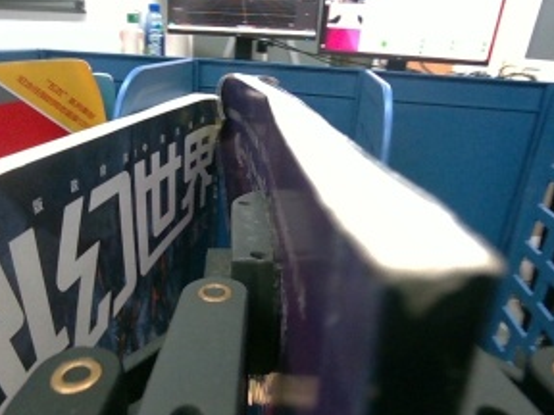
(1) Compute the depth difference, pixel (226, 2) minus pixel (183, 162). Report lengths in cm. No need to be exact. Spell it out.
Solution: One hundred forty-one centimetres.
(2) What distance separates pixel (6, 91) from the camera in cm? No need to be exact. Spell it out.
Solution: Sixteen centimetres.
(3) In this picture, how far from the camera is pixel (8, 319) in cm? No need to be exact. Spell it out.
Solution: Eight centimetres.
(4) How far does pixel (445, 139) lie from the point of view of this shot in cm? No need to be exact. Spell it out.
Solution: Twenty centimetres.
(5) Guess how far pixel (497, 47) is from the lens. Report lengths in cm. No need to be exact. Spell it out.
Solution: One hundred fifty-one centimetres.
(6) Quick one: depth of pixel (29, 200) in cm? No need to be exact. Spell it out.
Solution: Eight centimetres.
